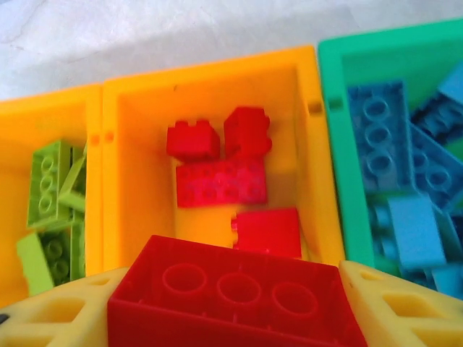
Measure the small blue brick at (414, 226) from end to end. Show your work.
Actual size: about 3.4 cm
Edges: (408, 196), (424, 268)
Size in pixels = sqrt((424 - 408)^2 + (268 - 196)^2) = 74 px
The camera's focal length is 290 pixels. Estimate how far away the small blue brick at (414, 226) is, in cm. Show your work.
Depth = focal length * actual size / size in pixels = 290 * 3.4 / 74 = 13.3 cm
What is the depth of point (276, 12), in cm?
23.4
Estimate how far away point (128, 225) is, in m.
0.158
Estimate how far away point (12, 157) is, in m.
0.218
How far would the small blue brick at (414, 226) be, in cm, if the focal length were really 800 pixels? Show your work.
Depth = focal length * actual size / size in pixels = 800 * 3.4 / 74 = 36.8 cm
